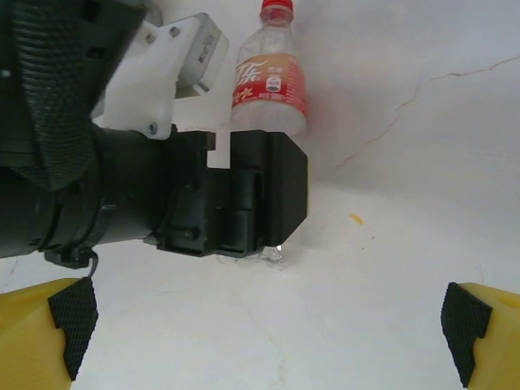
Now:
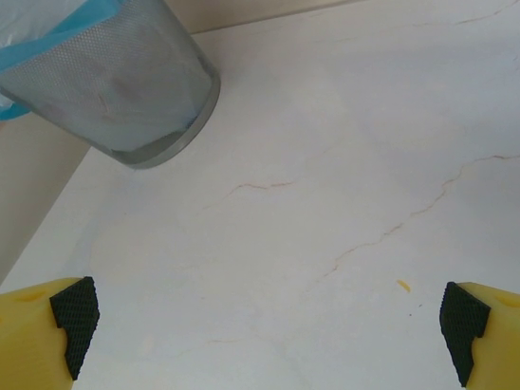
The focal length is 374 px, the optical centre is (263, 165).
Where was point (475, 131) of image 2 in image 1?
[431, 48]
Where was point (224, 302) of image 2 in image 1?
hidden
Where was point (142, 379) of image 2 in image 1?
[98, 336]
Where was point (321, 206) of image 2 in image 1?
hidden
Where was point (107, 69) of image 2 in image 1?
hidden
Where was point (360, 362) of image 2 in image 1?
[313, 300]
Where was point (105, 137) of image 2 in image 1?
hidden
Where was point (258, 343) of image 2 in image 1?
[211, 291]
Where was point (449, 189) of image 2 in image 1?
[403, 113]
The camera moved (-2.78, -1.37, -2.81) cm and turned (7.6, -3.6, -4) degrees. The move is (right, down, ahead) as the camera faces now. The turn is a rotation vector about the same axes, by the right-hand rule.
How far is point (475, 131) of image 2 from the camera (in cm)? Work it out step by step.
Match in image 1: (431, 48)
Lens distortion: small
Without the rotation = (431, 48) rotated by (-7.6, 3.6, 4) degrees = (461, 110)
Parallax in y = 110 - 131 = -21 px
Pixels from centre = 110 - 165 = -55 px
Depth = (focal length * move down - pixels from centre * move ahead) / parallax = (374 * (-1.37) - (-55) * (-2.81)) / (-21) = (-512.38 - 154.55) / (-21) = -666.93 / (-21) = 31.8 cm
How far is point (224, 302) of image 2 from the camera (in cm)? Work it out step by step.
Match in image 1: hidden, so can't triangulate
Depth ~ 36.1 cm
